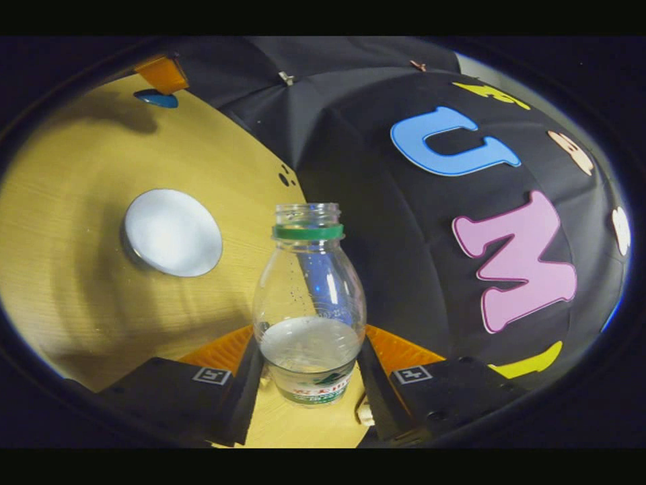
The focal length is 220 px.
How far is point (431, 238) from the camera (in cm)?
47.4
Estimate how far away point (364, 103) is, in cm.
54.5
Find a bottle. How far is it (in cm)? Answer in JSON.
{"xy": [309, 297], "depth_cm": 9.9}
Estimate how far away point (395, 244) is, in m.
0.528
